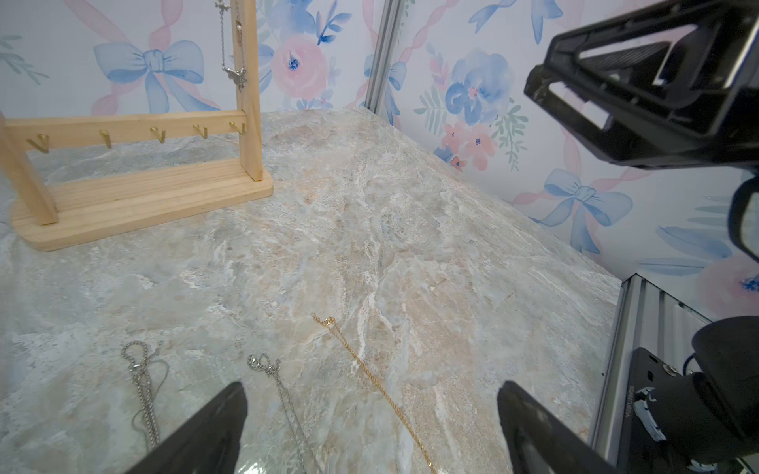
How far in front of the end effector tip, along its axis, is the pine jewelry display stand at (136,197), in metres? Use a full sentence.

Depth-wise, along the approach, the pine jewelry display stand at (136,197) lies in front of the fingers by 0.233 m.

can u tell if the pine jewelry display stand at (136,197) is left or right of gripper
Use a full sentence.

From the hand's current position, the pine jewelry display stand at (136,197) is to the left.

